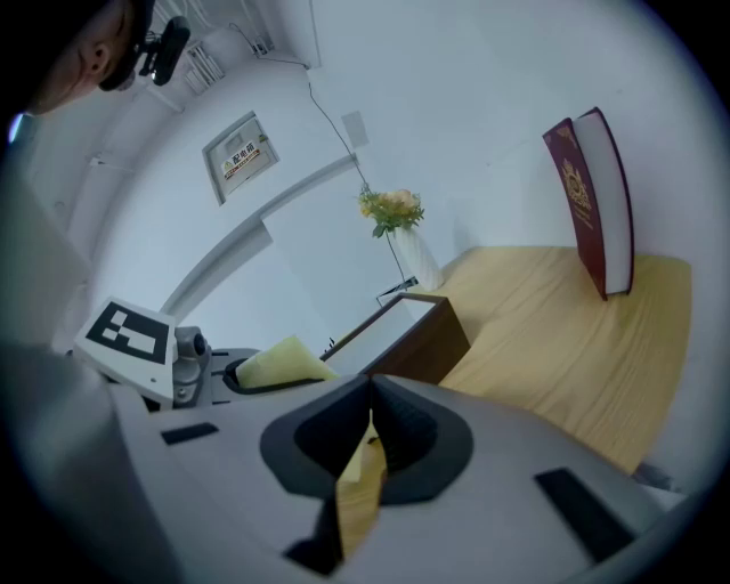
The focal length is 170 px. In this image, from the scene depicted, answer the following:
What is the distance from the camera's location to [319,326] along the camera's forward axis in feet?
3.61

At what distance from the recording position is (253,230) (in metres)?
0.96

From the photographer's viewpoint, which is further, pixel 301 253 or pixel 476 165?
pixel 301 253

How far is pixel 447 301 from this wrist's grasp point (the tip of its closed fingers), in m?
0.15

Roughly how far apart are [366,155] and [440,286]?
0.89 meters

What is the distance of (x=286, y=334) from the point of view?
3.581ft

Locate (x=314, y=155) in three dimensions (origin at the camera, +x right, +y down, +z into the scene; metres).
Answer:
(-0.320, -0.761, 0.799)

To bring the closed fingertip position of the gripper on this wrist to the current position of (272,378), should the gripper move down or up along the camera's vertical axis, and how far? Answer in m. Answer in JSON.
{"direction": "down", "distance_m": 0.022}

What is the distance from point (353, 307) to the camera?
103.0cm

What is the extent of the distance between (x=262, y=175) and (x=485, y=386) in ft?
4.09

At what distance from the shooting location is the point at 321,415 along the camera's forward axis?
6.1 cm

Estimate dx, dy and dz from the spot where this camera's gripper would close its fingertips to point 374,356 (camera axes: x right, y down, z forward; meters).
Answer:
(0.014, 0.069, 0.198)

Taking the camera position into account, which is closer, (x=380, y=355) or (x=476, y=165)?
(x=380, y=355)

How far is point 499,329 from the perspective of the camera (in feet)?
0.73

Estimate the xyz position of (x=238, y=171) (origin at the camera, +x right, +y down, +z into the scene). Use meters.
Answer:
(-0.845, -0.761, 0.808)

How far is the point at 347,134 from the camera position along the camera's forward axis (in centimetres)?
76.0

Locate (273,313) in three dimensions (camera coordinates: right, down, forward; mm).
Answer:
(-657, 153, 1059)

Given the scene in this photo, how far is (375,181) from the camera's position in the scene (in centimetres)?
89.2

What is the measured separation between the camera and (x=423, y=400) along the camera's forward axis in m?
0.07

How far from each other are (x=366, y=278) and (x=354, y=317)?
25.0 centimetres

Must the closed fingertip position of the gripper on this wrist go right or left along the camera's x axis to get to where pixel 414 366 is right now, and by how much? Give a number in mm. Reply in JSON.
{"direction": "right", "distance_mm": 60}

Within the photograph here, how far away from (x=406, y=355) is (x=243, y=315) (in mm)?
1267

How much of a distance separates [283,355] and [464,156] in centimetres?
59.2

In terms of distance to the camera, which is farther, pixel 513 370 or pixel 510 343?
pixel 510 343

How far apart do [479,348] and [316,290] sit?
91.1cm

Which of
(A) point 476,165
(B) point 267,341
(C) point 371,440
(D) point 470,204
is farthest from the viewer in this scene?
(B) point 267,341

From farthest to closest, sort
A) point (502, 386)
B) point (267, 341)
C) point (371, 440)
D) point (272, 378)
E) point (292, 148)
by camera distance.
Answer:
point (267, 341) > point (292, 148) > point (371, 440) > point (502, 386) > point (272, 378)
